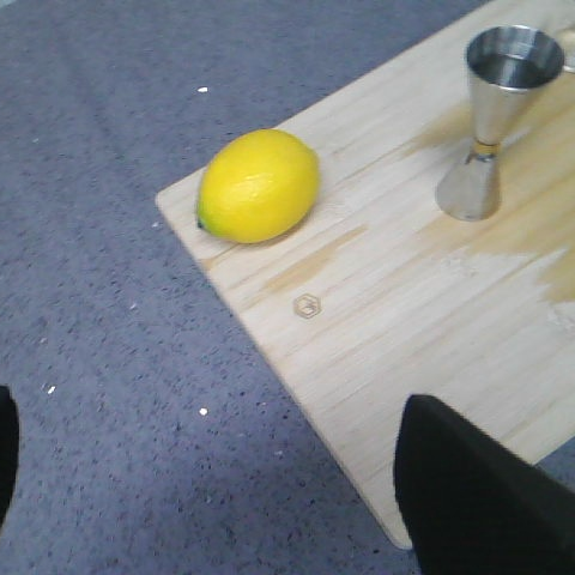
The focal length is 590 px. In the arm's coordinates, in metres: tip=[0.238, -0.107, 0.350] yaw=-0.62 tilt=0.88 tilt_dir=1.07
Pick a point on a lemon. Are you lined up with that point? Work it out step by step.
Lemon: at (260, 185)
Where the gripper would land if lowered straight down: (258, 542)
Gap right in the picture ≈ 0.010 m
Gap up in the picture ≈ 0.186 m
Picture right, in the arm's axes = (cos(yaw), sin(yaw)) = (cos(-0.62), sin(-0.62)) = (0.814, -0.581)
Picture up, in the arm's axes = (-sin(yaw), cos(yaw)) = (0.581, 0.814)
Move = gap right · picture right + gap up · picture up = 0.010 · (0.814, -0.581) + 0.186 · (0.581, 0.814) = (0.116, 0.146) m
New position = tip + move = (0.238, -0.107) + (0.116, 0.146) = (0.354, 0.039) m
Distance to move = √(0.116² + 0.146²) = 0.186 m
Lined up (within 0.02 m)? 0.186 ≥ 0.02, so no
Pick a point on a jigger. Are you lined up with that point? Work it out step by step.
Jigger: at (513, 60)
Where the gripper would land if lowered straight down: (258, 542)
Gap right in the picture ≈ 0.143 m
Gap up in the picture ≈ 0.218 m
Picture right, in the arm's axes = (cos(yaw), sin(yaw)) = (cos(-0.62), sin(-0.62)) = (0.814, -0.581)
Picture up, in the arm's axes = (-sin(yaw), cos(yaw)) = (0.581, 0.814)
Move = gap right · picture right + gap up · picture up = 0.143 · (0.814, -0.581) + 0.218 · (0.581, 0.814) = (0.243, 0.094) m
New position = tip + move = (0.238, -0.107) + (0.243, 0.094) = (0.481, -0.013) m
Distance to move = √(0.243² + 0.094²) = 0.261 m
Lined up (within 0.02 m)? 0.261 ≥ 0.02, so no
